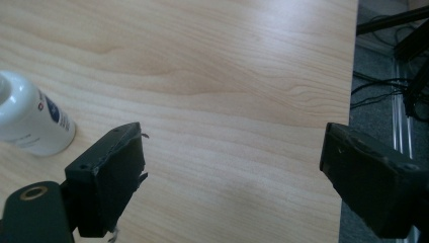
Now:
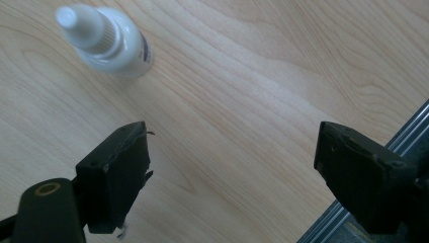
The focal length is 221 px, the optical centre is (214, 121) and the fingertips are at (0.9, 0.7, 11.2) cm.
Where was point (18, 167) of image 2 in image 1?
out of view
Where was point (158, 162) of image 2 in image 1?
out of view
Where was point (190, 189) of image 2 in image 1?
out of view
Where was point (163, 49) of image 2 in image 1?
[85, 118]
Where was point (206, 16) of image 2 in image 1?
[122, 81]
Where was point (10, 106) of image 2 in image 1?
out of view
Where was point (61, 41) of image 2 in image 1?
out of view
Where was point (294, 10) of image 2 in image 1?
[198, 55]
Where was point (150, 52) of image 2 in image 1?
[65, 118]
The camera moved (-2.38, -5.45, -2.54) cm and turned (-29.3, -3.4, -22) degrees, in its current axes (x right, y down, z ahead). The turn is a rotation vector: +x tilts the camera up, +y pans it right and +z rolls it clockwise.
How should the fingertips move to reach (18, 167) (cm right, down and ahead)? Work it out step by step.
Match in image 1: out of view, so can't triangulate
Depth by eye ≈ 15.3 cm
Right of the camera = (x − centre x) × depth / focal length = (18 − 214) × 15.3 / 221 = -13.6 cm
Down from the camera = (y − centre y) × depth / focal length = (167 − 121) × 15.3 / 221 = 3.2 cm
From the fingertips = (right, down, depth) − fingertips = (-13.6, 3.2, 15.3) − (0.9, 0.7, 11.2) = (-14.5, 2.5, 4.1) cm
If I closed now, would that point be between the fingertips? no
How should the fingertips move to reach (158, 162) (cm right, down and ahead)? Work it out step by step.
Match in image 1: out of view, so can't triangulate
Depth by eye ≈ 16.3 cm
Right of the camera = (x − centre x) × depth / focal length = (158 − 214) × 16.3 / 221 = -4.1 cm
Down from the camera = (y − centre y) × depth / focal length = (162 − 121) × 16.3 / 221 = 3.0 cm
From the fingertips = (right, down, depth) − fingertips = (-4.1, 3.0, 16.3) − (0.9, 0.7, 11.2) = (-5.0, 2.3, 5.1) cm
If I closed now, would that point be between the fingertips? no
